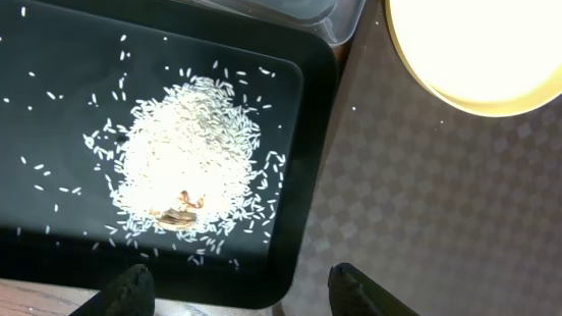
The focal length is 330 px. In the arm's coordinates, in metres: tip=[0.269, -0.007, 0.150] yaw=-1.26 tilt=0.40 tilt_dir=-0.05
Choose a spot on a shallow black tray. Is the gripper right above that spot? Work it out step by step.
Shallow black tray: at (2, 134)
Spot straight below the gripper: (207, 192)
Error right in the picture ≈ -0.141 m
Error up in the picture ≈ 0.041 m
Picture right, in the arm's axes = (cos(yaw), sin(yaw)) = (cos(-1.26), sin(-1.26)) = (0.306, -0.952)
Picture up, in the arm's axes = (-sin(yaw), cos(yaw)) = (0.952, 0.306)
Move = error right * picture right + error up * picture up = -0.141 * (0.306, -0.952) + 0.041 * (0.952, 0.306) = (-0.004, 0.147) m
Goal = tip + move = (0.269, -0.007) + (-0.004, 0.147) = (0.265, 0.140) m
Length of the move = sqrt((-0.004)^2 + 0.147^2) = 0.147 m
Lined up (within 0.02 m)? 0.147 >= 0.02, so no
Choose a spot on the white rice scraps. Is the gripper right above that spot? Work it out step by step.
White rice scraps: at (185, 169)
Spot straight below the gripper: (207, 192)
Error right in the picture ≈ -0.016 m
Error up in the picture ≈ 0.017 m
Picture right, in the arm's axes = (cos(yaw), sin(yaw)) = (cos(-1.26), sin(-1.26)) = (0.306, -0.952)
Picture up, in the arm's axes = (-sin(yaw), cos(yaw)) = (0.952, 0.306)
Move = error right * picture right + error up * picture up = -0.016 * (0.306, -0.952) + 0.017 * (0.952, 0.306) = (0.011, 0.020) m
Goal = tip + move = (0.269, -0.007) + (0.011, 0.020) = (0.280, 0.013) m
Length of the move = sqrt(0.011^2 + 0.020^2) = 0.023 m
Lined up (within 0.02 m)? 0.023 >= 0.02, so no
